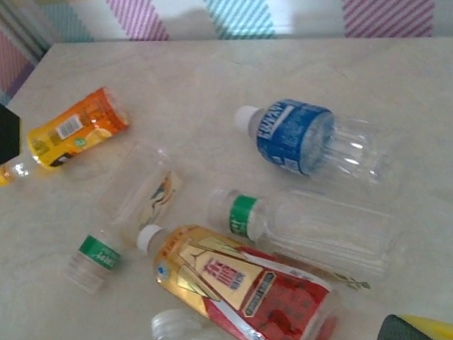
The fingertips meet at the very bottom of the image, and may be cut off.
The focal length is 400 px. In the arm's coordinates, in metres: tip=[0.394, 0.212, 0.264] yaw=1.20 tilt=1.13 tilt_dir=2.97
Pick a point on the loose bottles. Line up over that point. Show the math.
Loose bottles: at (246, 294)
Spot straight below the gripper: below the image
Error right in the image ≈ -0.025 m
Error up in the image ≈ 0.079 m
Image right, in the arm's axes = (cos(yaw), sin(yaw)) = (cos(1.20), sin(1.20)) = (0.362, 0.932)
Image up, in the arm's axes = (-sin(yaw), cos(yaw)) = (-0.932, 0.362)
Move = error right * image right + error up * image up = -0.025 * (0.362, 0.932) + 0.079 * (-0.932, 0.362) = (-0.083, 0.005) m
Target = tip + move = (0.394, 0.212) + (-0.083, 0.005) = (0.311, 0.217) m
Length of the move = sqrt((-0.083)^2 + 0.005^2) = 0.083 m
Lined up before the move (within 0.02 m)? 0.083 >= 0.02, so no
